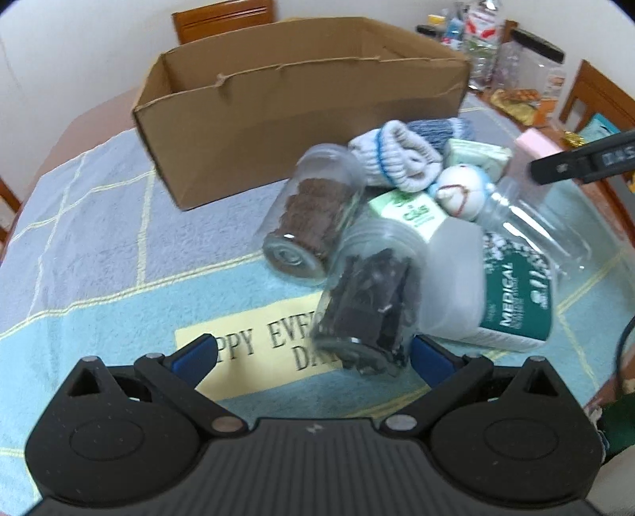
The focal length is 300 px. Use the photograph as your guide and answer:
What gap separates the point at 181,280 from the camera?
18.2cm

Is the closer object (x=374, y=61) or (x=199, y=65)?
(x=374, y=61)

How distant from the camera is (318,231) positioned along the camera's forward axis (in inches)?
6.09

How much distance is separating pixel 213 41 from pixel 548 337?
0.403 metres

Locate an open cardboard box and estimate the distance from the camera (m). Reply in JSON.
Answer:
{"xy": [278, 114], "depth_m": 0.176}

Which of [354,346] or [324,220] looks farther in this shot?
[324,220]

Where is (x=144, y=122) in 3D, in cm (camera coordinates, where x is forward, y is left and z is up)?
(14.5, 10.6, 9.1)

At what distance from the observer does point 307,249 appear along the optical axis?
0.491 ft

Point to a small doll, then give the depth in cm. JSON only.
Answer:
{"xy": [460, 193], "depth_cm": 17.0}

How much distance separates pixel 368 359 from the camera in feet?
0.390

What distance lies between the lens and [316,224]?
0.513 ft

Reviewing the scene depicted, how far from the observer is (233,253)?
193 millimetres

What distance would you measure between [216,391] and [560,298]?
0.244m

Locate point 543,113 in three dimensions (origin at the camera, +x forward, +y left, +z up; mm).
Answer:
(281, -326, 220)

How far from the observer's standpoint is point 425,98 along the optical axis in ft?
0.648

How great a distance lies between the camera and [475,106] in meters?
0.311

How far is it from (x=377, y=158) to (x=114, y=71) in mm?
1119

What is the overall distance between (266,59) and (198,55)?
0.085 metres

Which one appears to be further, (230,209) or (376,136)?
(230,209)

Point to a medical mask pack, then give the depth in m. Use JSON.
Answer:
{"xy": [512, 305], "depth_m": 0.115}
